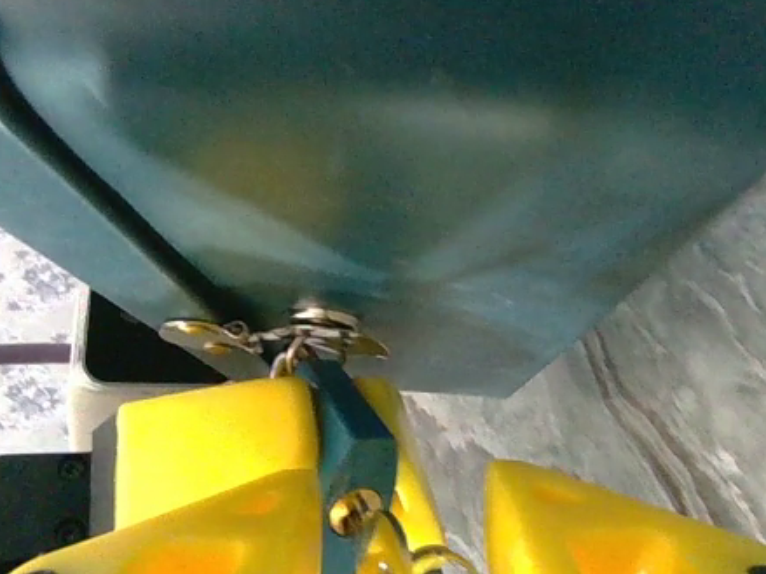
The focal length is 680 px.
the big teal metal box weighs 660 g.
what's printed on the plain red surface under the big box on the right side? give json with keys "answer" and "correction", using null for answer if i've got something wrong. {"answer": null, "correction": "the surface on the right isn't plain red, it's grey with a marble-like veined pattern"}
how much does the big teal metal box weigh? the big teal metal box weighs 660 g.
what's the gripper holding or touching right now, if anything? it's got a dark teal tag-like piece with metal rings between its yellow fingers.
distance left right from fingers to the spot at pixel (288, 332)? left by 1.9 centimetres
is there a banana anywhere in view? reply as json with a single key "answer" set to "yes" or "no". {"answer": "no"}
